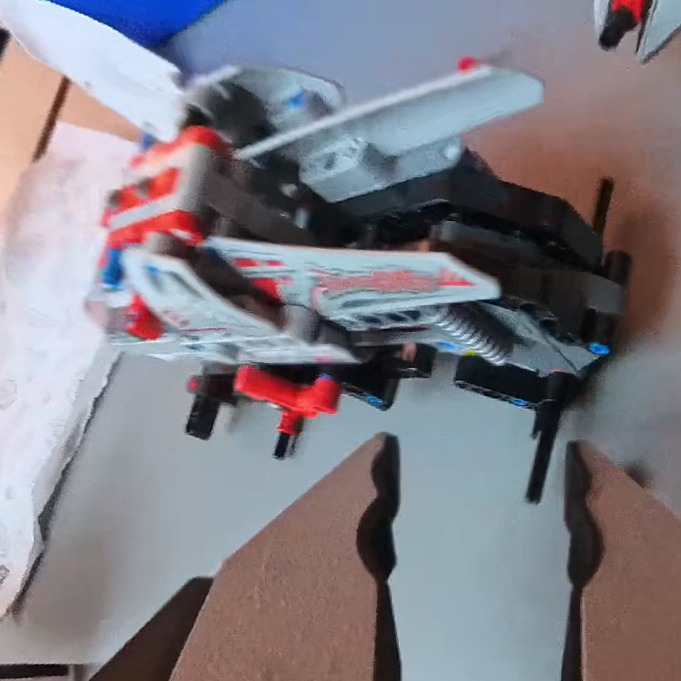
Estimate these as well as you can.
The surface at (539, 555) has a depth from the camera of 16.7 centimetres.
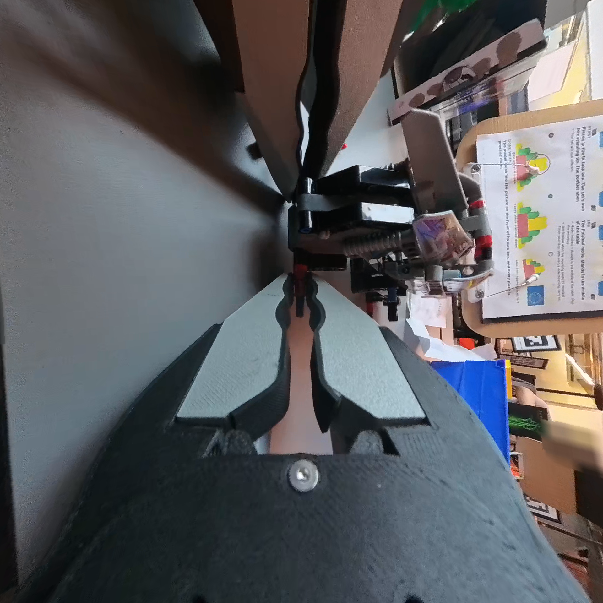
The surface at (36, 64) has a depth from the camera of 7.2 centimetres.
